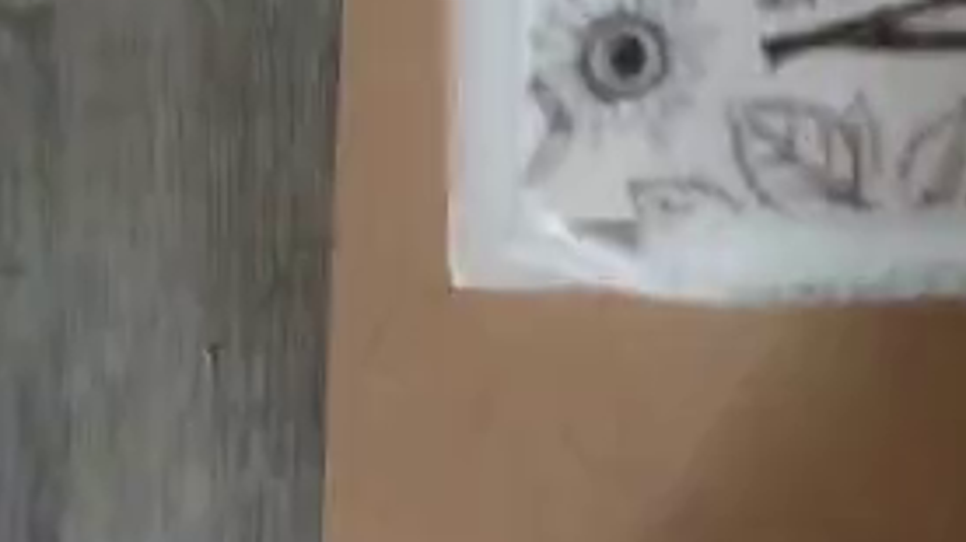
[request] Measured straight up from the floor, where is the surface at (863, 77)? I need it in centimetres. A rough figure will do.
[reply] 26 cm
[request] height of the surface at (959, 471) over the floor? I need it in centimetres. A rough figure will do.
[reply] 8 cm
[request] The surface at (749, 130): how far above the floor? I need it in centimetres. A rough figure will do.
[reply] 26 cm
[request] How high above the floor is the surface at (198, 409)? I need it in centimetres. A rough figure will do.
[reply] 0 cm
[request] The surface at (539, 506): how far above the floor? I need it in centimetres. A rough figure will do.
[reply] 7 cm
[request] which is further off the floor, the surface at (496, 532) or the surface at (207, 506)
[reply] The surface at (496, 532)
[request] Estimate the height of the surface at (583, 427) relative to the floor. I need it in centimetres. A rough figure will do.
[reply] 7 cm
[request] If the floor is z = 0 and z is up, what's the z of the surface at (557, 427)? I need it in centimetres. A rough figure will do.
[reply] 7 cm
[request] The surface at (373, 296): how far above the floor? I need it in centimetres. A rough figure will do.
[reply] 7 cm
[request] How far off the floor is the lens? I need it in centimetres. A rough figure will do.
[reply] 41 cm
